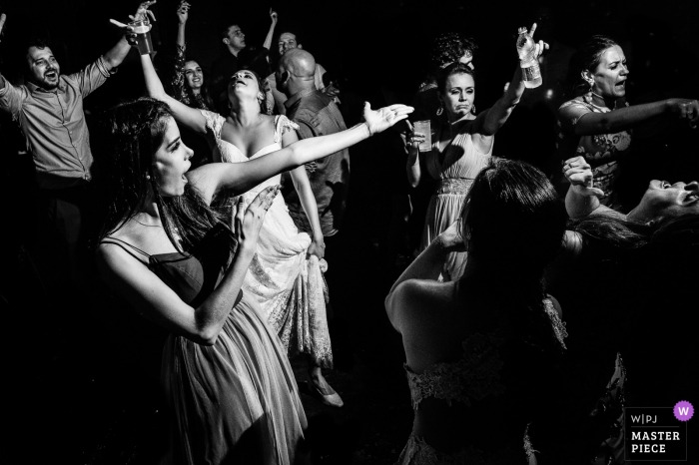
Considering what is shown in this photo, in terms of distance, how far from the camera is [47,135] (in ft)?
11.6

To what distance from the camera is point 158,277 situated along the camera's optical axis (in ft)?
5.60

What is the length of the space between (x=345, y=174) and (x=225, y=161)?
108 cm

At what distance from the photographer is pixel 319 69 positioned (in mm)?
4605

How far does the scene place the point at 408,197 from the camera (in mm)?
4238

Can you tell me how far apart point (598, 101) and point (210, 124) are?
75.0 inches

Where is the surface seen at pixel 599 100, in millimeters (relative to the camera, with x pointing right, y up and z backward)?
(1214, 642, -3039)

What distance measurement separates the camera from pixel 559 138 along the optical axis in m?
3.21

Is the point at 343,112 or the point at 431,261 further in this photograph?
the point at 343,112

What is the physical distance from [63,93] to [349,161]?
1.79m

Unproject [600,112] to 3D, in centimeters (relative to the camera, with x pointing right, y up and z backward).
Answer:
(117, 56, -291)

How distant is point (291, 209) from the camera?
3.70 m

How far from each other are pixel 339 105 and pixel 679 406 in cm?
303

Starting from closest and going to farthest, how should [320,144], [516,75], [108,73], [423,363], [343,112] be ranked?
[423,363], [320,144], [516,75], [108,73], [343,112]

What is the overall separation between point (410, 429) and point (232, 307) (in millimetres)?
1313

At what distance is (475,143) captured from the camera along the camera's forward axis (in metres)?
3.13

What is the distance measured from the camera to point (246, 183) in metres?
2.14

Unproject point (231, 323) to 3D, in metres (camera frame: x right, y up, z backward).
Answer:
(-0.35, -0.27, -1.84)

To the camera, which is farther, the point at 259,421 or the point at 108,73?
the point at 108,73

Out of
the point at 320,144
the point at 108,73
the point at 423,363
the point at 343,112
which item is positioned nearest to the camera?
the point at 423,363

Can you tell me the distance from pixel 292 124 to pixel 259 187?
1.19ft

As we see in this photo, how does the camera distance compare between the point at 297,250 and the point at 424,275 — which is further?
the point at 297,250

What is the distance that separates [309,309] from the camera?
309cm
